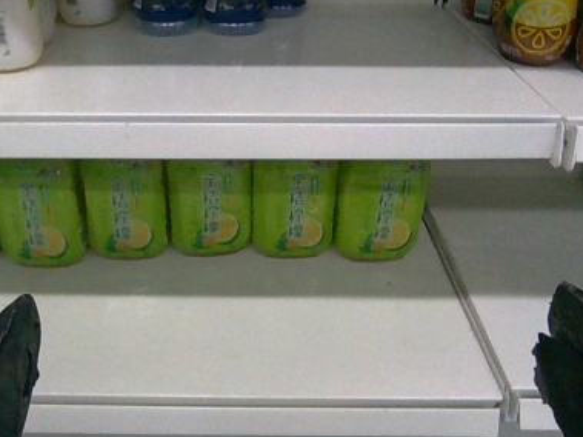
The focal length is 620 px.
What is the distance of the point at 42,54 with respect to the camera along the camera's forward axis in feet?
1.883

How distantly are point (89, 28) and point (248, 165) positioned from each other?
231 millimetres

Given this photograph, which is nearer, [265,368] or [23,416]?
[23,416]

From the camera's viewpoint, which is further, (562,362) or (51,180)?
(51,180)

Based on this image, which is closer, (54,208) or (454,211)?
(54,208)

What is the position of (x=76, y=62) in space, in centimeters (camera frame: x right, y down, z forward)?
(-20.4, -14.8, 56.1)

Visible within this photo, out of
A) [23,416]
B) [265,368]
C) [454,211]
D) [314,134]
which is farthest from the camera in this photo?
[454,211]

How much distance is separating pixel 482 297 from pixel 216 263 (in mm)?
304

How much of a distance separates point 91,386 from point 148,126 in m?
0.274

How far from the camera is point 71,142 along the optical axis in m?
0.468

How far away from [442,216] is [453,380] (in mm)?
268

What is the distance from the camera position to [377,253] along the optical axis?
753mm

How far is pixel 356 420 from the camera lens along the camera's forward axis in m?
0.613

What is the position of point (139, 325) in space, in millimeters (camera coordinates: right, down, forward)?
(-162, 113, 653)

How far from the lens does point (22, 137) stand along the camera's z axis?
46.3 centimetres

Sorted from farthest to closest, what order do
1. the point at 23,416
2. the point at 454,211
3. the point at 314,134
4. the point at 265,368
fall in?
1. the point at 454,211
2. the point at 265,368
3. the point at 314,134
4. the point at 23,416

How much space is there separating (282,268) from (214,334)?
129 mm

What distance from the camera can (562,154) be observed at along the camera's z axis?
1.683 feet

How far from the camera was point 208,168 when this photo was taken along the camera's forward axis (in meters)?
0.674

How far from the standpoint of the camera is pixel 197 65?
1.860ft

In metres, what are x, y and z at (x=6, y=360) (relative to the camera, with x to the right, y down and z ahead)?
(-0.039, 0.020, 0.083)

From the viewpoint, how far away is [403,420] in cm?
61.8

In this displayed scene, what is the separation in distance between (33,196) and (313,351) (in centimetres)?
34.0
